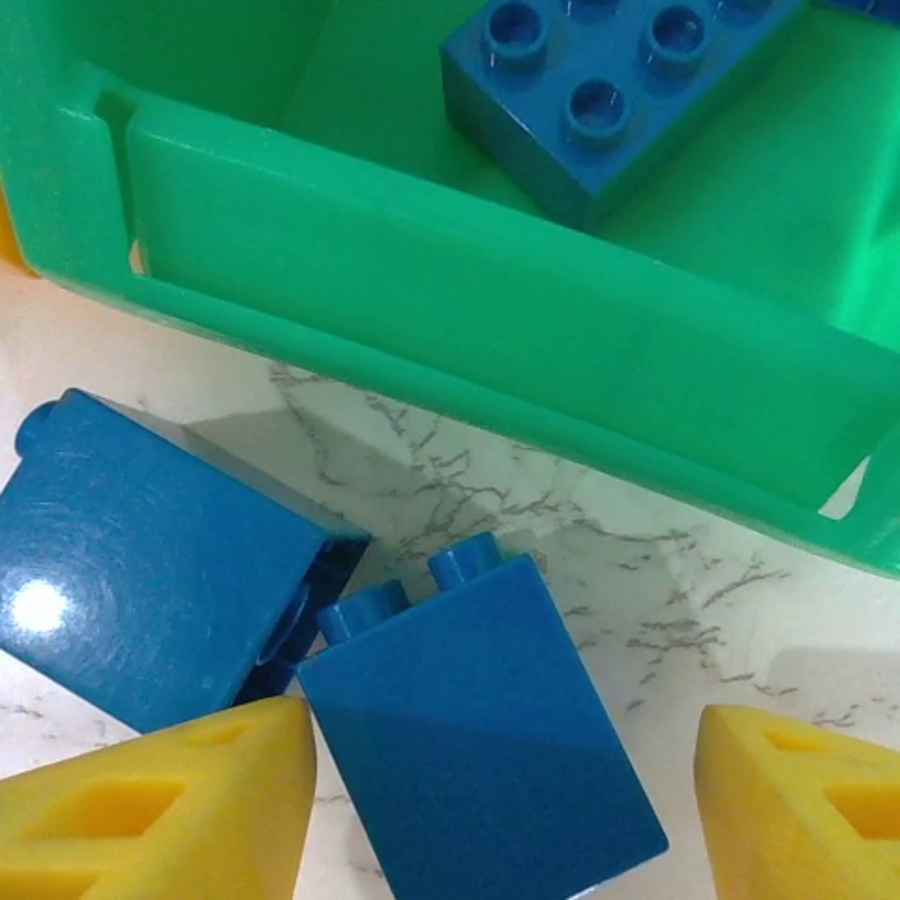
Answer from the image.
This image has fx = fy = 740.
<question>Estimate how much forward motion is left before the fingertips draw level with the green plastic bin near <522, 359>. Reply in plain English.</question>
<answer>For the fingertips to be even with the green plastic bin near <522, 359>, the arm must advance 0.5in.</answer>
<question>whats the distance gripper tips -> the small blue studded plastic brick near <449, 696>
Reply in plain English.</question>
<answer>Distance from the claw tips to the small blue studded plastic brick near <449, 696> is estimated at 0.5in.</answer>
